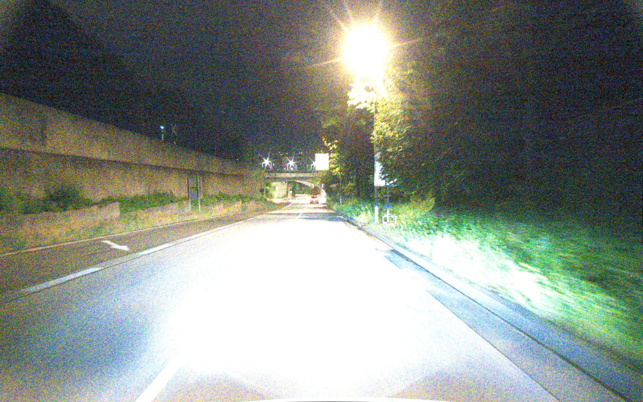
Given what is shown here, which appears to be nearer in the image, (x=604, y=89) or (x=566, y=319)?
(x=566, y=319)

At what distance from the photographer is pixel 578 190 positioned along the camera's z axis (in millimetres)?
11097

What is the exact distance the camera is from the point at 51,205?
2022 cm

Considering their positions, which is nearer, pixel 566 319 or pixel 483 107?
pixel 566 319

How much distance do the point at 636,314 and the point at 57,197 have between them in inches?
839

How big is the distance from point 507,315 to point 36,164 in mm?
21275

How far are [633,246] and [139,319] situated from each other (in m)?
6.77

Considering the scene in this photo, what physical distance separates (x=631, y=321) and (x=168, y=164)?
140 feet

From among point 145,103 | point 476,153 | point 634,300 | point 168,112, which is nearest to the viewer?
point 634,300

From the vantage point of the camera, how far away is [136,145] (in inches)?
1421

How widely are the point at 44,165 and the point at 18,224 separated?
28.0 feet

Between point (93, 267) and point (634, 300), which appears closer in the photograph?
point (634, 300)

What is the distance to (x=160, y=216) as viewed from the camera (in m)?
31.5

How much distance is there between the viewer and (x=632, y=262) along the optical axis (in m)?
7.34

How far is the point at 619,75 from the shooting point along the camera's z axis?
22915 millimetres

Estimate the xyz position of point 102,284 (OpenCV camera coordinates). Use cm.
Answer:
(-396, 146, 953)

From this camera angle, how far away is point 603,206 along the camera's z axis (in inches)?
389

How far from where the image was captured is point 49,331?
6.23 m

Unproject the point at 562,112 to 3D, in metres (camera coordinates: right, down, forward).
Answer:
(12.00, -4.12, 27.47)

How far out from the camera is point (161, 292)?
29.0 feet

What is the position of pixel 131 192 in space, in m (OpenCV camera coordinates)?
(-12.39, -0.33, 34.33)

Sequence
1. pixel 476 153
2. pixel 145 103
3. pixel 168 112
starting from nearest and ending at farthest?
1. pixel 476 153
2. pixel 145 103
3. pixel 168 112

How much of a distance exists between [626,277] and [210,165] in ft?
193
